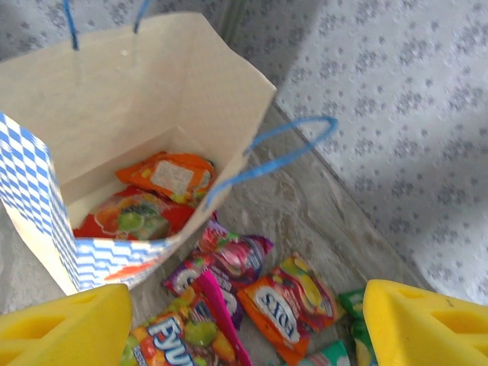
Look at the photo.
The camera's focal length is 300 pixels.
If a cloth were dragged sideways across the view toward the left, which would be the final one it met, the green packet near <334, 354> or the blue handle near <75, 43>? the blue handle
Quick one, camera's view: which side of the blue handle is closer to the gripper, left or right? right
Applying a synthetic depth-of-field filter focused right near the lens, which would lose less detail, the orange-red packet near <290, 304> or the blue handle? the blue handle
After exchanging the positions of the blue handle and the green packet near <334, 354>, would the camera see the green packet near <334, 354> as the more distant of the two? no
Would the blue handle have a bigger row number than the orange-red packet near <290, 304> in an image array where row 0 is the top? no
